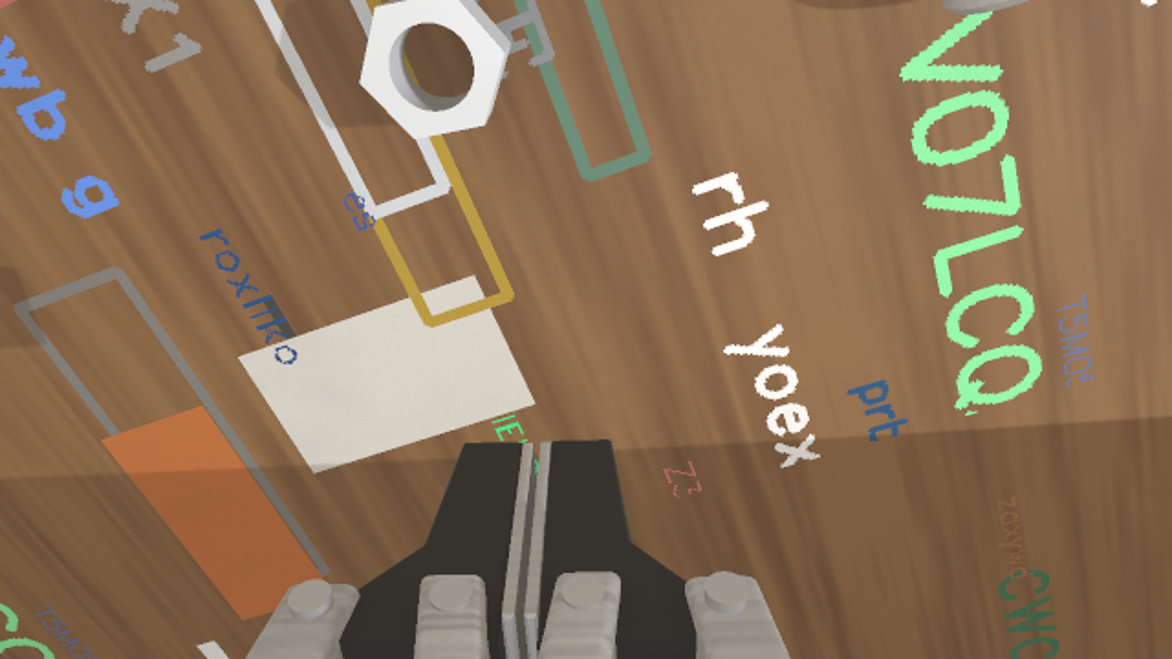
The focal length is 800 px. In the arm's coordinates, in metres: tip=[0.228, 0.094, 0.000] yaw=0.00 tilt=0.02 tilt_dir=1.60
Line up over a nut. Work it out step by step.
Nut: at (398, 81)
Spot straight below the gripper: (561, 268)
Gap right in the picture ≈ -0.030 m
Gap up in the picture ≈ 0.046 m
Picture right, in the arm's axes = (cos(yaw), sin(yaw)) = (cos(0.00), sin(0.00)) = (1.000, 0.000)
Picture up, in the arm's axes = (-sin(yaw), cos(yaw)) = (0.000, 1.000)
Move = gap right × picture right + gap up × picture up = -0.030 × (1.000, 0.000) + 0.046 × (0.000, 1.000) = (-0.030, 0.046) m
Target = tip + move = (0.228, 0.094) + (-0.030, 0.046) = (0.198, 0.140) m
Distance to move = √((-0.030)² + 0.046²) = 0.055 m
Lined up to begin with (within 0.02 m)? 0.055 ≥ 0.02, so no
